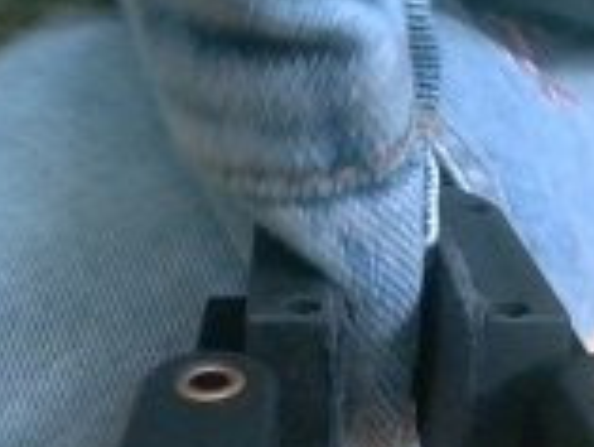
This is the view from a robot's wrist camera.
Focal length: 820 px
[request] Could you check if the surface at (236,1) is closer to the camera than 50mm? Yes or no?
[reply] no
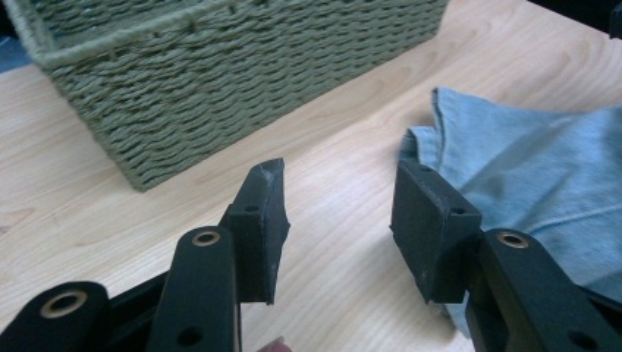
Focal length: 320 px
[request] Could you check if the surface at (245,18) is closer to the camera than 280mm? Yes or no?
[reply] yes
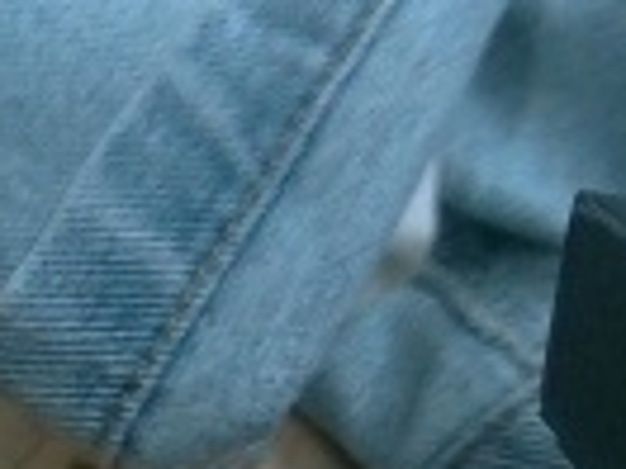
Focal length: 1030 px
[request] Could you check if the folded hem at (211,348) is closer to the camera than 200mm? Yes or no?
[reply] yes
